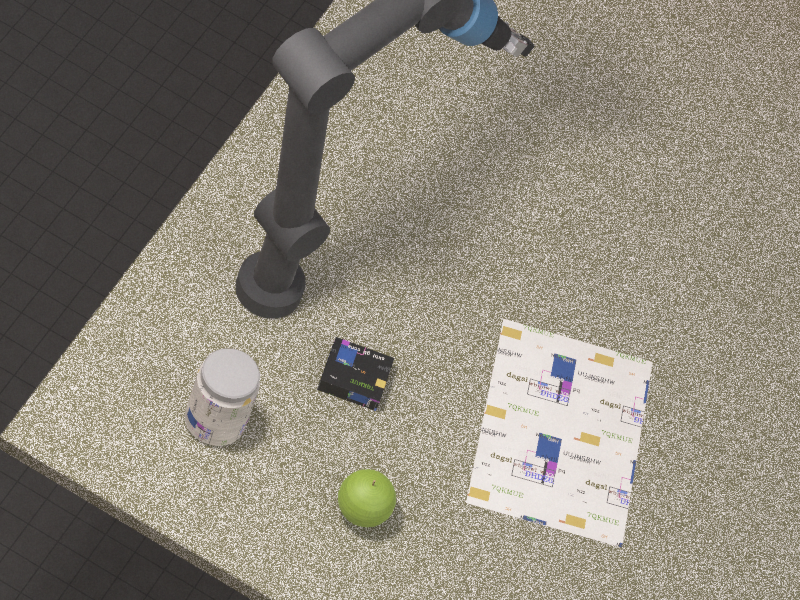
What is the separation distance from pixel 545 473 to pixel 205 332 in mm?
478

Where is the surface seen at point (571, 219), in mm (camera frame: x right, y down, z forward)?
(236, -111, 4145)

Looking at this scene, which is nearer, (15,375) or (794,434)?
(794,434)

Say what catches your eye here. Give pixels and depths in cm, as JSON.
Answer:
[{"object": "jar", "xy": [222, 397], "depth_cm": 372.0}]

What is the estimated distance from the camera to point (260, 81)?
5238mm

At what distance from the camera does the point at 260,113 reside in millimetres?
4123

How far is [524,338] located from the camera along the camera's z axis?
13.175ft

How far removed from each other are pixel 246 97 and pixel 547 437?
4.776 feet

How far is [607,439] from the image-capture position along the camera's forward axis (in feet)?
12.981

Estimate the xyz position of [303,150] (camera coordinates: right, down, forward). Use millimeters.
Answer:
(-117, -181, 3630)

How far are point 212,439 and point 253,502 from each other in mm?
96

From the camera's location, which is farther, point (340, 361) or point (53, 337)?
point (53, 337)

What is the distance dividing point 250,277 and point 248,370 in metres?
0.216

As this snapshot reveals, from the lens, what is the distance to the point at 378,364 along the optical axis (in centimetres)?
390.9

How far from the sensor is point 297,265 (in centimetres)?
389.3

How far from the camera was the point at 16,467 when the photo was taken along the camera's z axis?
470.6cm

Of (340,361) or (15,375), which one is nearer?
(340,361)

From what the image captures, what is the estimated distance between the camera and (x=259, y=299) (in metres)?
3.911
